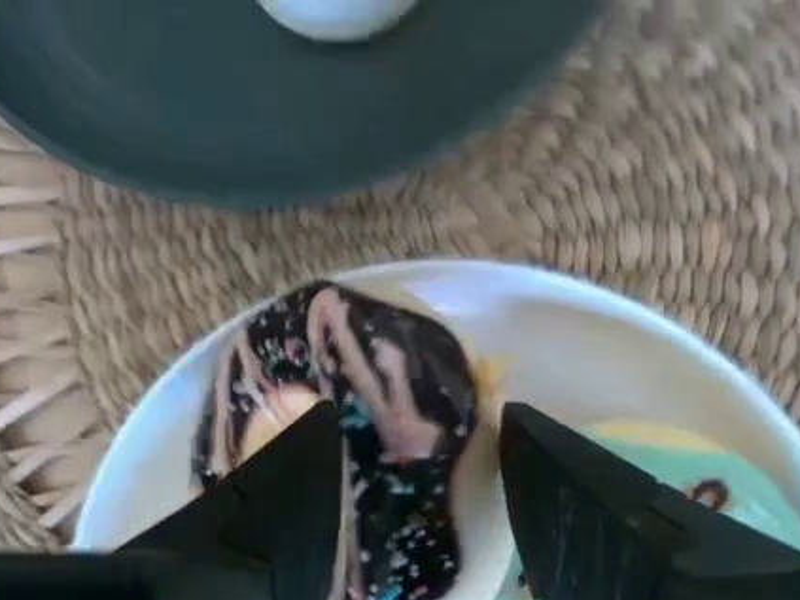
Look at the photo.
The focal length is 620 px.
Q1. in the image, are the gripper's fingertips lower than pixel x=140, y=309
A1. yes

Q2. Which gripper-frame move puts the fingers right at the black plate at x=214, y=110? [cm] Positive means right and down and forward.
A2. -5.1, -5.5, +7.8

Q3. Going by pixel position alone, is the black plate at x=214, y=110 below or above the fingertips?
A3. above

